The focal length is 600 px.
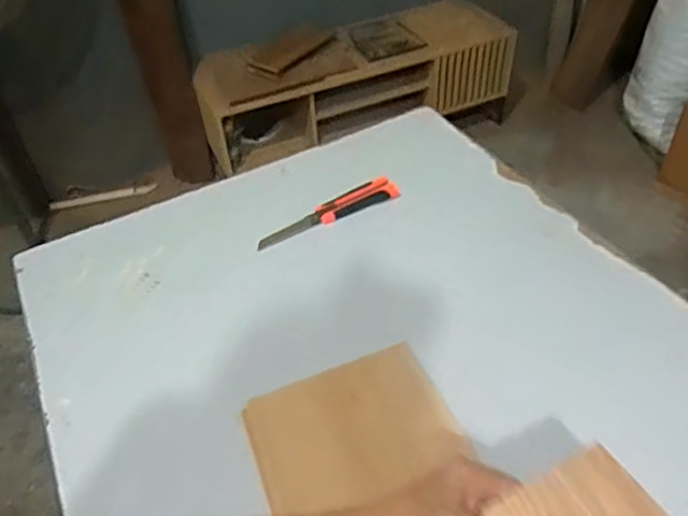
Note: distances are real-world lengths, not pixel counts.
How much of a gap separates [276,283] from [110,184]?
1.79 metres

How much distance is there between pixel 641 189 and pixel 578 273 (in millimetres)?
1698

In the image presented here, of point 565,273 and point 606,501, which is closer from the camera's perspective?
point 606,501

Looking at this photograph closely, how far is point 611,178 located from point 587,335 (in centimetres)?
175.0

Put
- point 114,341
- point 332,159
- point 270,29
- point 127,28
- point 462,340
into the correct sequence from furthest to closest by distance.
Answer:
1. point 270,29
2. point 127,28
3. point 332,159
4. point 462,340
5. point 114,341

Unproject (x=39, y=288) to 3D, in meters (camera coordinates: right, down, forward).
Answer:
(-0.404, 0.041, 0.794)

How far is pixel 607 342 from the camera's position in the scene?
2.438ft

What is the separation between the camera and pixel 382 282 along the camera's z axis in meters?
0.79

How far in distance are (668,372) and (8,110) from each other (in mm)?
1966

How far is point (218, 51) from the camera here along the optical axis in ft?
7.12

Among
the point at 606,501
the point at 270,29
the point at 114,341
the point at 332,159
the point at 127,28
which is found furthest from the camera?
the point at 270,29

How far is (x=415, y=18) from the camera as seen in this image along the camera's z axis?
2.39m

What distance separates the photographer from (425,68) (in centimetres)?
216.5

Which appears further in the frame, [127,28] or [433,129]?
[127,28]

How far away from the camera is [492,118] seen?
8.486 feet

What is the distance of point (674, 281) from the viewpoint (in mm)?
1859

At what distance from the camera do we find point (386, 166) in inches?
36.26

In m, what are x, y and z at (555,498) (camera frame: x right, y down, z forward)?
(0.155, 0.177, 0.443)

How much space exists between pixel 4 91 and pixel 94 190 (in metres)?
0.56

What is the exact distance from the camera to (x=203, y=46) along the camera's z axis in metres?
2.16

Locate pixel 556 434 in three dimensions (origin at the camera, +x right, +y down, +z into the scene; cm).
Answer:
(20.2, 16.8, 57.1)

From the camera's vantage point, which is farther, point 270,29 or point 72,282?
point 270,29

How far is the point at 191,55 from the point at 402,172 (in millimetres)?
1529
